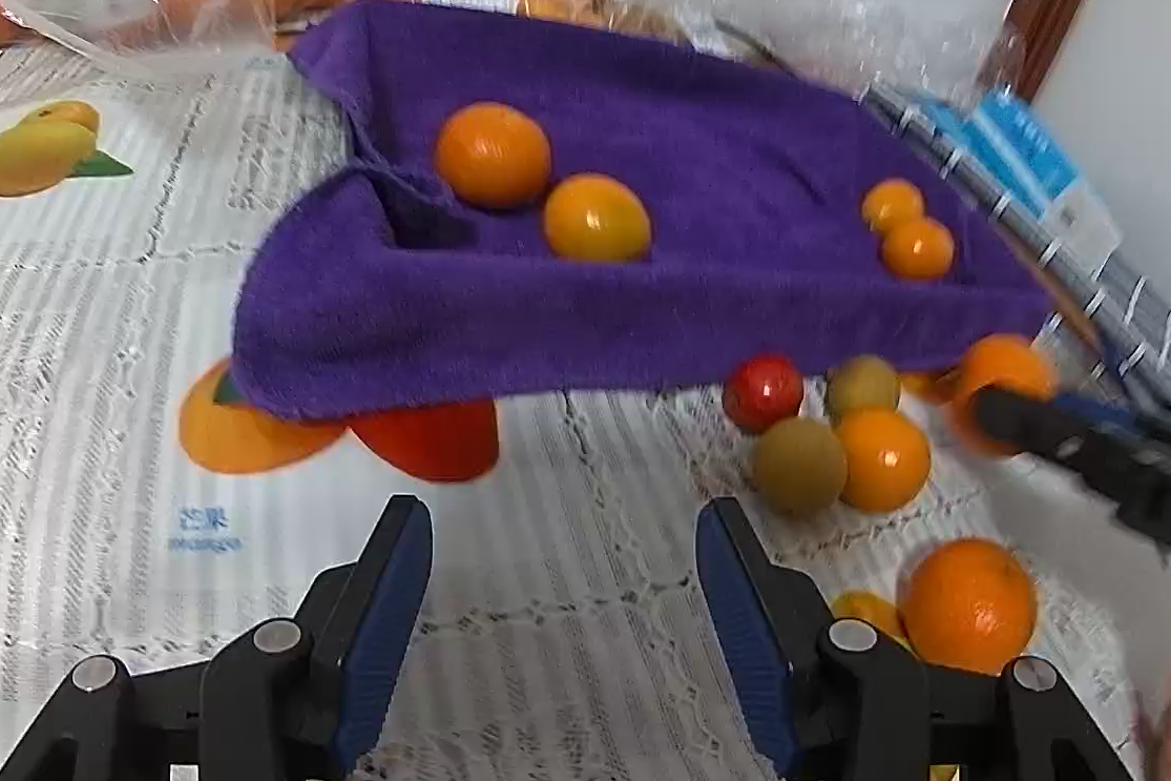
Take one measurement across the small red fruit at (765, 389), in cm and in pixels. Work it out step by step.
Real size ≈ 2.5 cm
Edges: (725, 411), (799, 372)
Size in pixels = √((799 - 725)² + (411 - 372)²) = 84 px
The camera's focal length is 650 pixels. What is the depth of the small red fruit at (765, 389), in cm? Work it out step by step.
Depth = focal length · real size / size in pixels = 650 · 2.5 / 84 = 19.3 cm
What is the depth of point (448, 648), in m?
0.12
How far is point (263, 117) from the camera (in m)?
0.24
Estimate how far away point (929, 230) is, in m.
0.26
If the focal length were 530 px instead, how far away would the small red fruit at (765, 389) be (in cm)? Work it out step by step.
Depth = focal length · real size / size in pixels = 530 · 2.5 / 84 = 15.8 cm
